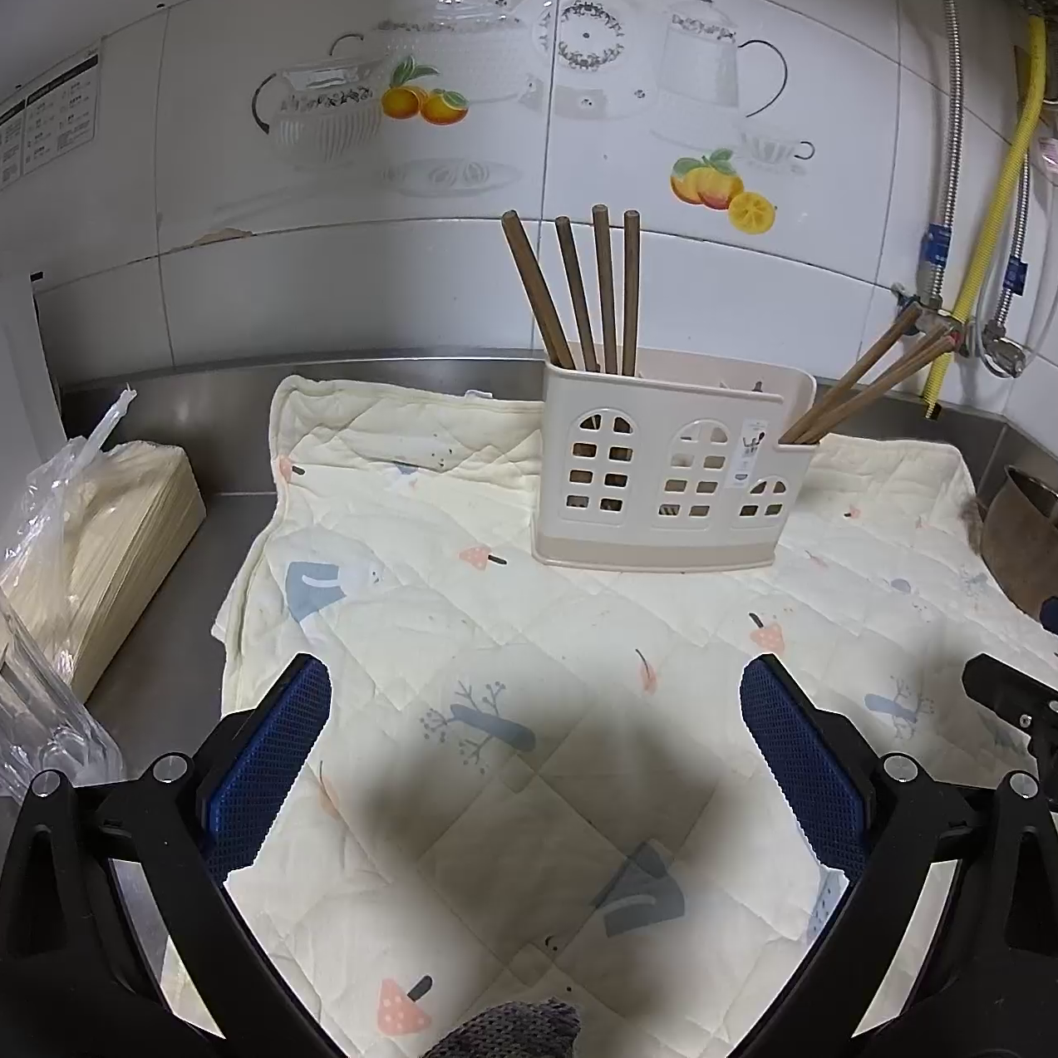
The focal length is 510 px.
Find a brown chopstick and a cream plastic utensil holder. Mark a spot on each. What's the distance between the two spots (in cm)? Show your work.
Brown chopstick: at (537, 290), depth: about 24.0 cm
Cream plastic utensil holder: at (666, 467), depth: about 31.2 cm
Difference in the image plane: about 11.6 cm
Depth difference = 31.2 - 24.0 = 7.2 cm
Distance = sqrt(difference in the image plane^2 + depth difference^2) = sqrt(11.6^2 + 7.2^2) = 13.7 cm
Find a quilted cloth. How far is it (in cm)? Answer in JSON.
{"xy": [537, 800], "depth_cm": 21.5}
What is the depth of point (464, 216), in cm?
33.7
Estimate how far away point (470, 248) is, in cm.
35.2
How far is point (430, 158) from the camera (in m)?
0.307
